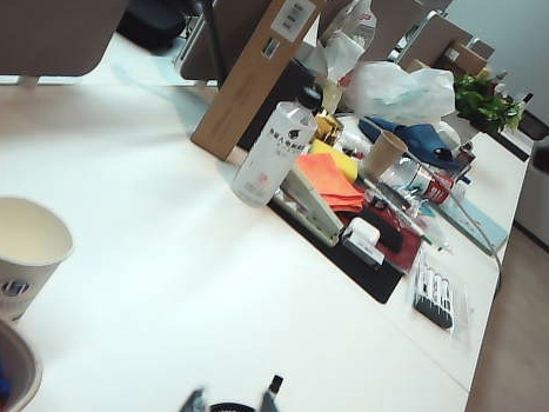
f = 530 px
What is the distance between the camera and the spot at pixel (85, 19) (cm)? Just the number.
69.4
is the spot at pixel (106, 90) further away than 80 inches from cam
no
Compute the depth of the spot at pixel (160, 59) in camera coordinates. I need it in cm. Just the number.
106.7
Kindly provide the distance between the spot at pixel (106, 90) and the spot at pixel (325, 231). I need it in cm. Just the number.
40.8
